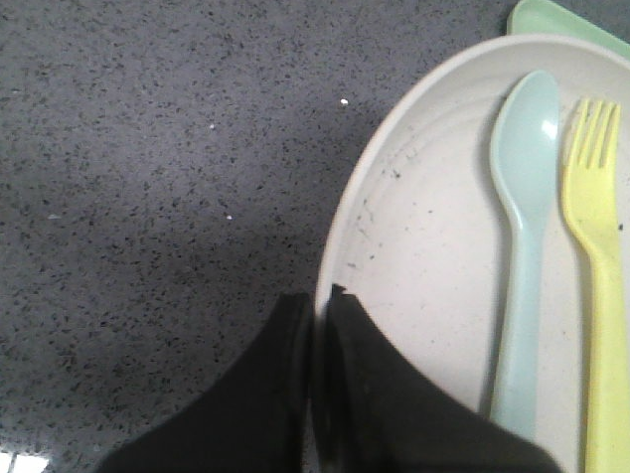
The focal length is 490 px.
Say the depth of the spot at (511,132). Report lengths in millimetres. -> about 172 mm
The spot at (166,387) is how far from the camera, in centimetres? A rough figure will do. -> about 22 cm
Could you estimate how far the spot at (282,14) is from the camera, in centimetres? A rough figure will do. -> about 29 cm
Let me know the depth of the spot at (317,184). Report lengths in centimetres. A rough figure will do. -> about 28 cm
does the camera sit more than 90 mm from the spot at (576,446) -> yes
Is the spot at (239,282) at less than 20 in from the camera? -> yes
